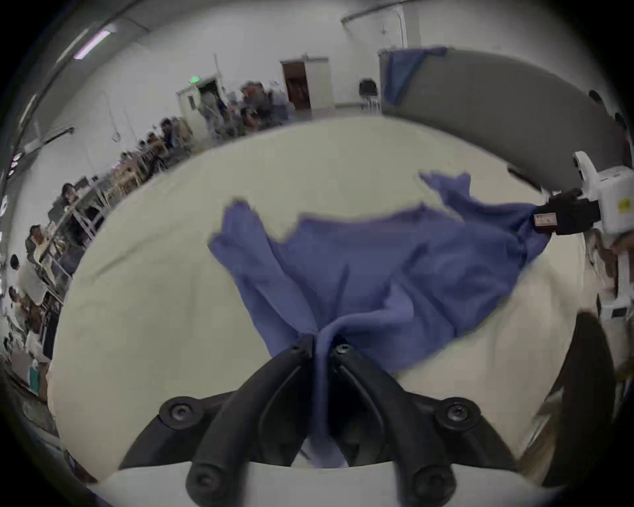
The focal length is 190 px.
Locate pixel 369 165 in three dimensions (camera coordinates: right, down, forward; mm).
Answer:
(138, -233, 447)

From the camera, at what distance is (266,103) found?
300.2cm

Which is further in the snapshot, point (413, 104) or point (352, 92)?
point (352, 92)

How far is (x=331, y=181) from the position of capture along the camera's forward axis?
0.402m

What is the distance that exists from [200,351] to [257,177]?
44.4 cm

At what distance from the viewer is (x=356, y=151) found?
0.530 meters

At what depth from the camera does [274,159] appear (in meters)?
0.561

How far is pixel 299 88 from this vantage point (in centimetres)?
492.4

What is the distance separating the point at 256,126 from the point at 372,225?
13.921 feet

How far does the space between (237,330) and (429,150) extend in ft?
2.433

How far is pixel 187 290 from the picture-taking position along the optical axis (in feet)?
0.795

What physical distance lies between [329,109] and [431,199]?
7182 millimetres

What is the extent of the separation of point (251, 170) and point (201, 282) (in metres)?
0.405

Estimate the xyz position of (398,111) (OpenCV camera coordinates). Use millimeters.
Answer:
(529, -934, 930)

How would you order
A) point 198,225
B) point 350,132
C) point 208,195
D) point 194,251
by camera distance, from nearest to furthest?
point 194,251
point 198,225
point 208,195
point 350,132

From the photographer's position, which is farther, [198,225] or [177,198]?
[177,198]

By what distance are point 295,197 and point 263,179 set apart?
0.151 metres

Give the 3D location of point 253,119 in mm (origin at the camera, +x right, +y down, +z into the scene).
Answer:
(-1343, -2813, 3130)

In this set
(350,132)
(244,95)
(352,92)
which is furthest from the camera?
(352,92)

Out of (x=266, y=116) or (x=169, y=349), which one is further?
(x=266, y=116)

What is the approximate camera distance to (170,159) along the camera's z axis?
10.478 feet

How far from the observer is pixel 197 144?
3.987 m

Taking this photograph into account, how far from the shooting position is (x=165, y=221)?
403 millimetres
